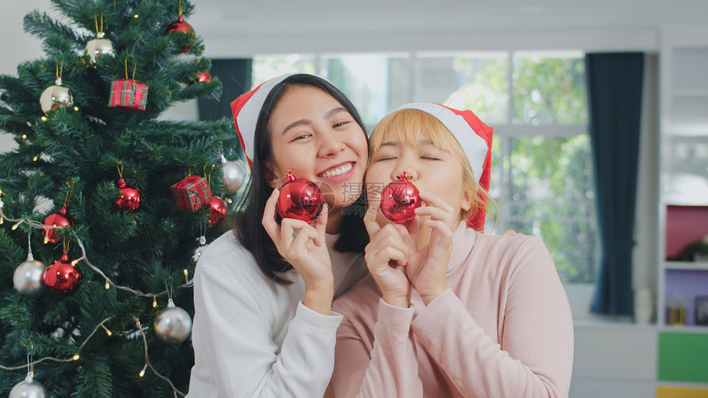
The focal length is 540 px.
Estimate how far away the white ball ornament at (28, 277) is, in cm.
127.5
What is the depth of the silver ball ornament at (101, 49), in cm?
136.8
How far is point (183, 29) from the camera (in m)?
1.499
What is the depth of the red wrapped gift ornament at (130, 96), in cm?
131.8
